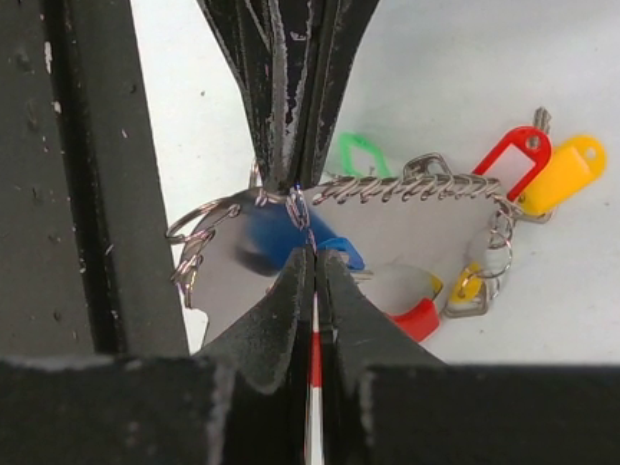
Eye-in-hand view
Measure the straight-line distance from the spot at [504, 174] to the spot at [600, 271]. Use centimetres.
distance from the spot at [504, 174] to the spot at [600, 271] is roughly 6.2 centimetres
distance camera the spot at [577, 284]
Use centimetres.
In camera coordinates, the spot at [577, 284] has a depth of 25.4 centimetres.
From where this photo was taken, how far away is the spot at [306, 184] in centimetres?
The spot at [306, 184] sits 14.2 centimetres from the camera.
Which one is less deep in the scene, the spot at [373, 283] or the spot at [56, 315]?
In this photo, of the spot at [373, 283] and the spot at [56, 315], the one closer to the camera is the spot at [373, 283].
